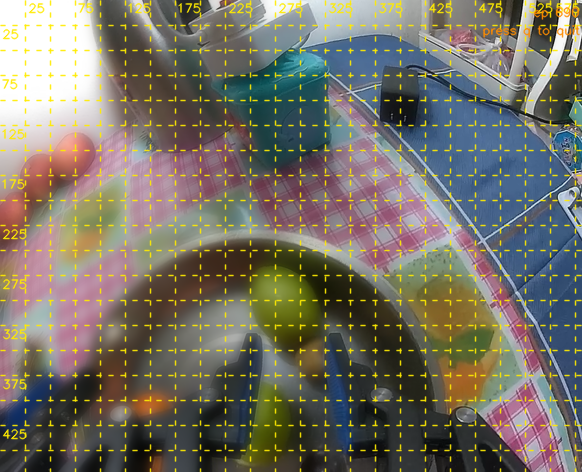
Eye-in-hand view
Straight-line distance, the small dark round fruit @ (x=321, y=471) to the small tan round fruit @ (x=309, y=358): 6.5 centimetres.
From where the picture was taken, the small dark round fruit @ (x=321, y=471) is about 11.1 centimetres away.
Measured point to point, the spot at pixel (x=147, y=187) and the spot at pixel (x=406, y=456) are 31.2 centimetres apart.
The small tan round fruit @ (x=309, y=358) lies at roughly 14.7 centimetres from the camera.
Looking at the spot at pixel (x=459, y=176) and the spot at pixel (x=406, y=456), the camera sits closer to the spot at pixel (x=406, y=456).
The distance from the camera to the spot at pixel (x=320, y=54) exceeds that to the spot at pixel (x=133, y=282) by 19.9 centimetres.
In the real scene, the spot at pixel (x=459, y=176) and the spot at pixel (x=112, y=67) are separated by 34.5 centimetres, point to point.
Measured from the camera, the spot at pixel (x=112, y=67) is 20.6 centimetres away.
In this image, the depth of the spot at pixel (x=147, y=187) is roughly 27.8 centimetres.
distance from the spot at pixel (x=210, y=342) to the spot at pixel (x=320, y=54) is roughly 42.3 centimetres
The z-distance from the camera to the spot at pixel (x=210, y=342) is 18.3 centimetres.
